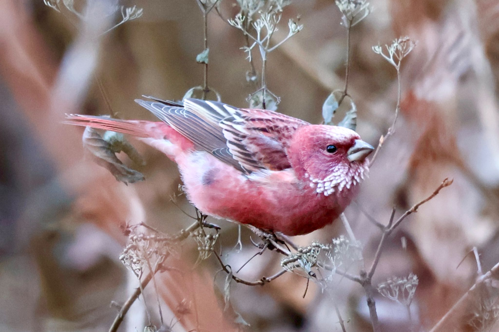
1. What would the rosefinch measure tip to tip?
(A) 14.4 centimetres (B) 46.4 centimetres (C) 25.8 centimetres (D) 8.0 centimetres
(A) 14.4 centimetres
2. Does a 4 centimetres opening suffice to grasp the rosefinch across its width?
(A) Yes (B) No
(B) No
